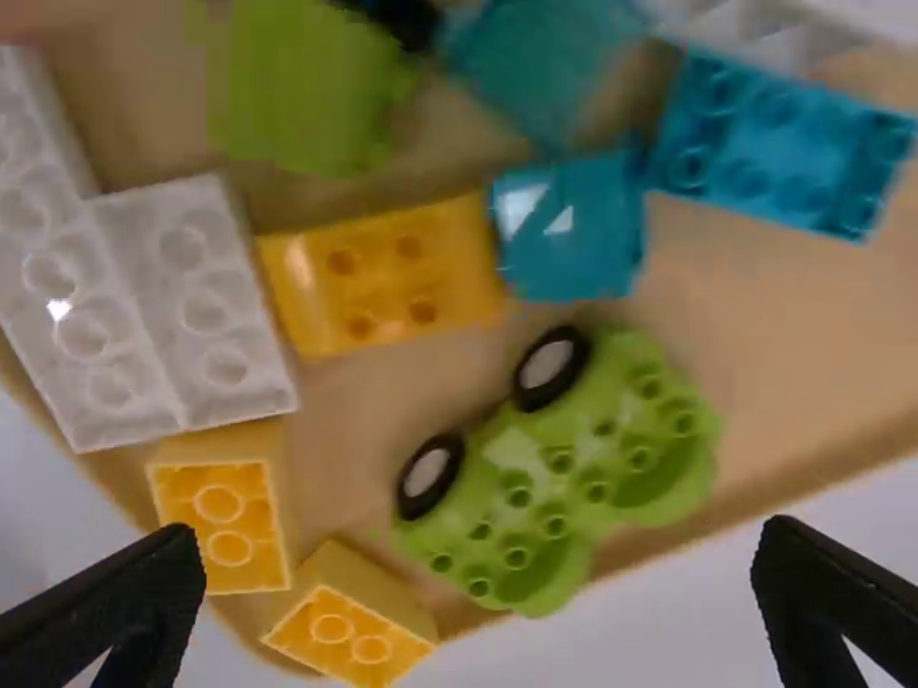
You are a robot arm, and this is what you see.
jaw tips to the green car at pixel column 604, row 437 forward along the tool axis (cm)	6.6
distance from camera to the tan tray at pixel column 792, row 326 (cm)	18.5
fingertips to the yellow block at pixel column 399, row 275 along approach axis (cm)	6.5
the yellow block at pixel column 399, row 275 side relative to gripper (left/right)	left
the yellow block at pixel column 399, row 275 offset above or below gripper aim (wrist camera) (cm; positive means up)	2.7
